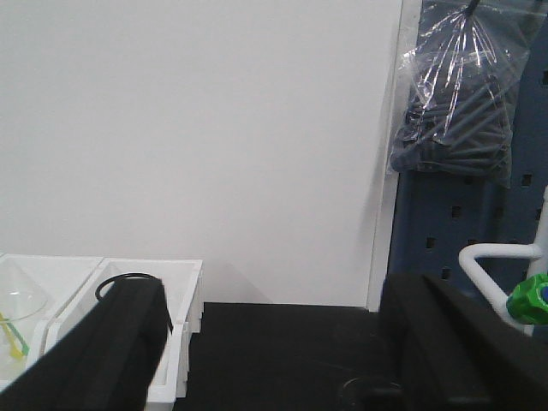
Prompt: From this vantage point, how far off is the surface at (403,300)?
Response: about 97 mm

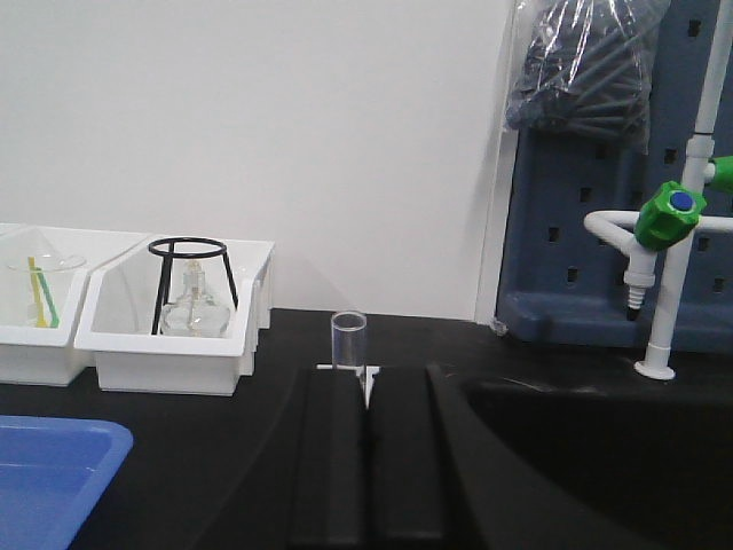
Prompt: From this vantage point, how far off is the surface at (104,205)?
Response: about 791 mm

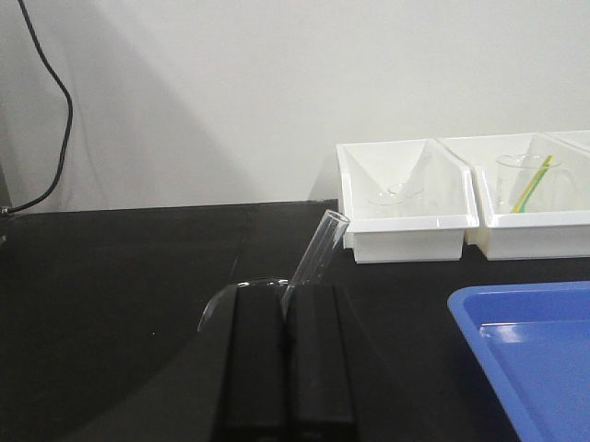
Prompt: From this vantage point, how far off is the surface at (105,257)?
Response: about 664 mm

